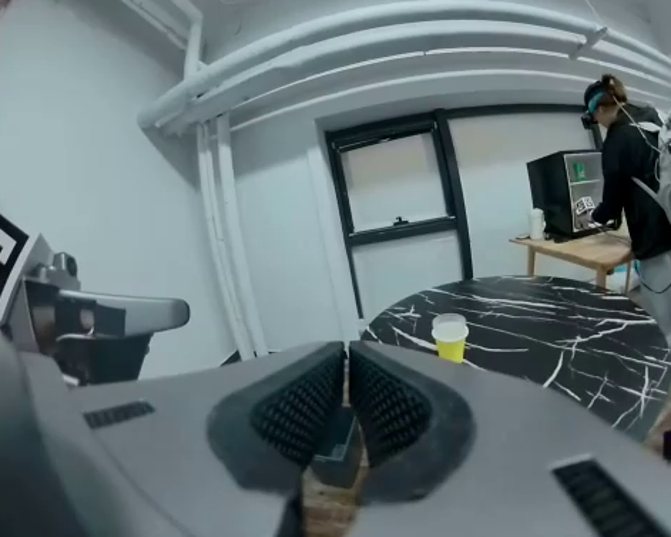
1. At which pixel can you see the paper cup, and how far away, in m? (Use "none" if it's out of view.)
(450, 336), 0.40m
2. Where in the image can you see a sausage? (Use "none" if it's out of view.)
none
